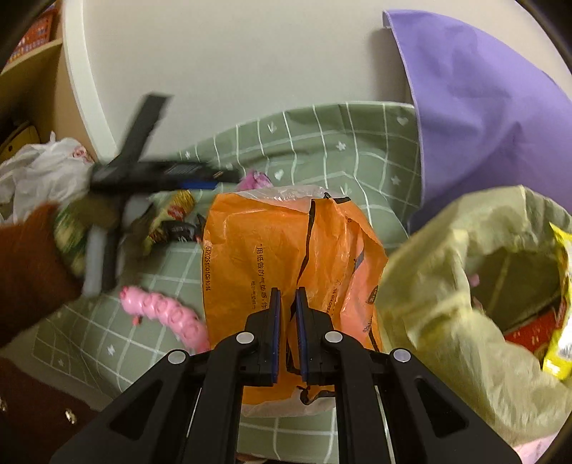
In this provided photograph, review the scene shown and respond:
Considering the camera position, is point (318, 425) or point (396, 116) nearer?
point (318, 425)

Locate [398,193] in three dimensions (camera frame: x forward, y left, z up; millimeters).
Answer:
(284, -161, 68)

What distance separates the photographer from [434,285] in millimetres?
98

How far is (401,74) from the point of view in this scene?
8.83 inches

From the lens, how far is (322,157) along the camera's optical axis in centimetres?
29.3

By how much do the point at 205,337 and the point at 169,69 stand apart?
0.429 m

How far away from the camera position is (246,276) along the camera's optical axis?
0.120 m

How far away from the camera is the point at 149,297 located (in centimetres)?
20.3

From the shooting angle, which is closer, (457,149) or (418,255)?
(418,255)

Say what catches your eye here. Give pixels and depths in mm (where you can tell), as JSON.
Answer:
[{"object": "crumpled orange plastic bag", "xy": [272, 250], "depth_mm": 118}, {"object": "white plastic bag", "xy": [39, 171]}, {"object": "open trash bag", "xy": [447, 271], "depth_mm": 96}, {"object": "pink bubble-textured strip", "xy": [161, 311], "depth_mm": 195}]

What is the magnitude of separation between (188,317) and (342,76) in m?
0.371

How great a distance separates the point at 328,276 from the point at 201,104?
0.375 metres

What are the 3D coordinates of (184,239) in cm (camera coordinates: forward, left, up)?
(29.7, 14.9, 0.1)

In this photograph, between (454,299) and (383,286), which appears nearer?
(454,299)

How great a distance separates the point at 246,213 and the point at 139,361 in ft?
0.666

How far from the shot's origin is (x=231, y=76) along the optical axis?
0.908 ft

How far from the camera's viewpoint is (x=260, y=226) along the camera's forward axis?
122 millimetres

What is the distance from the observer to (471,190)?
183 millimetres
